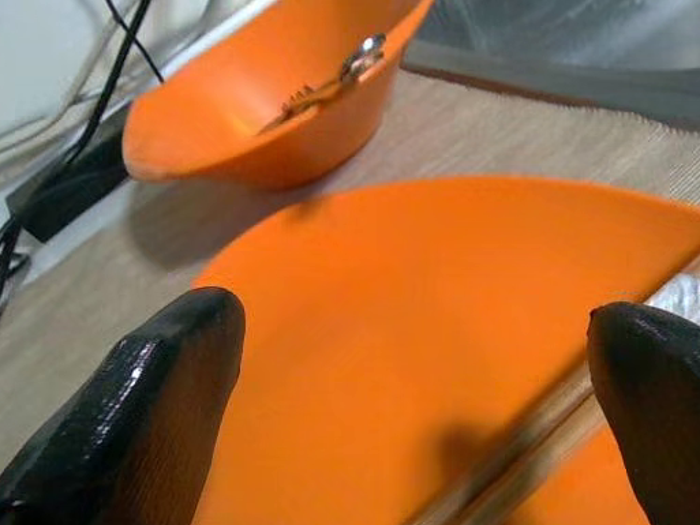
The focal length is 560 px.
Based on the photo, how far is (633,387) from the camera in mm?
82

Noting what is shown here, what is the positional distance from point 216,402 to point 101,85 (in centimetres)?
43.1

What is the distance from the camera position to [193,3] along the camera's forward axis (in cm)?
47.4

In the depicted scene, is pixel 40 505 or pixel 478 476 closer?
pixel 40 505

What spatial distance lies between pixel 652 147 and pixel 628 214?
48 mm

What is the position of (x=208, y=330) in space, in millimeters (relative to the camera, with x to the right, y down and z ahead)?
(-22, 11, 86)

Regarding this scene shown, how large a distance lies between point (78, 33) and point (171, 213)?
0.200 metres

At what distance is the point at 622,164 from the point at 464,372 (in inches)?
4.01

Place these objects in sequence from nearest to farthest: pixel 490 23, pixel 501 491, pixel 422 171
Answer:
pixel 501 491 < pixel 422 171 < pixel 490 23

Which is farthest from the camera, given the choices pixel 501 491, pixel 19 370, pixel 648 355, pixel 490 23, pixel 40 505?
pixel 490 23

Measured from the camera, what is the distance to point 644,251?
0.505 feet

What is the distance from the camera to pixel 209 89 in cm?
35.6

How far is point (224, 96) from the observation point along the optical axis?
0.357m

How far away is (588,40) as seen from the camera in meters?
0.549

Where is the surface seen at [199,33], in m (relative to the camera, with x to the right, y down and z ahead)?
(-0.129, -0.198, 0.486)

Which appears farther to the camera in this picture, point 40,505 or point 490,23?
point 490,23

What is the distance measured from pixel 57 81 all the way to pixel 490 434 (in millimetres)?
445

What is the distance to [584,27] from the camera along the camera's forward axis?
1.789ft

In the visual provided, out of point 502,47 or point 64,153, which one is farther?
point 502,47

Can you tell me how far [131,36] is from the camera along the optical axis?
0.408 meters

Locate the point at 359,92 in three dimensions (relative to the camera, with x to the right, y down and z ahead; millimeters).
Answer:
(4, -72, 237)

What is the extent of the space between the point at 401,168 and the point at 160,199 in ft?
0.602

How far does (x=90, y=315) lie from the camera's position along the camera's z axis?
0.309 m
